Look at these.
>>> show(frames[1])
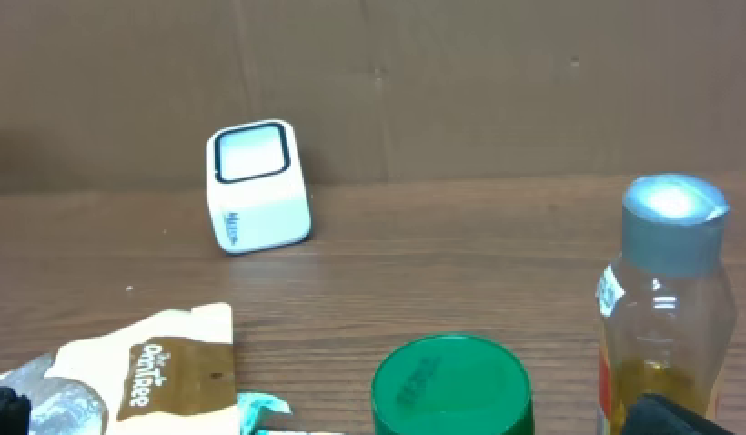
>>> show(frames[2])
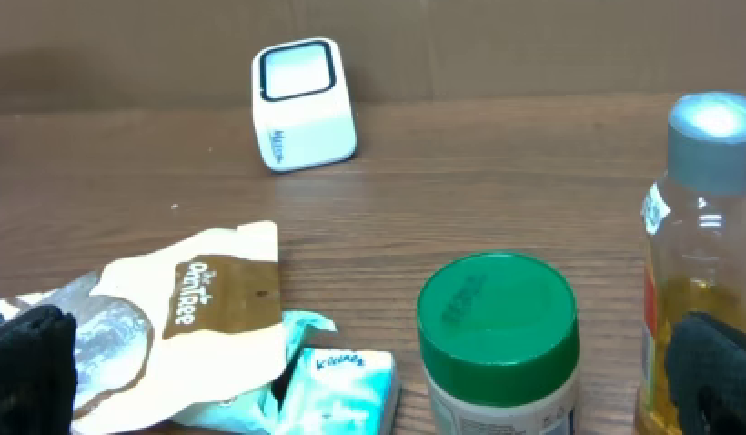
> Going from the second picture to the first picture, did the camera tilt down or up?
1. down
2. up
2
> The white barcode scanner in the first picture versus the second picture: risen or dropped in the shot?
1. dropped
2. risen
1
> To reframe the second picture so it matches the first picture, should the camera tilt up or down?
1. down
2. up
2
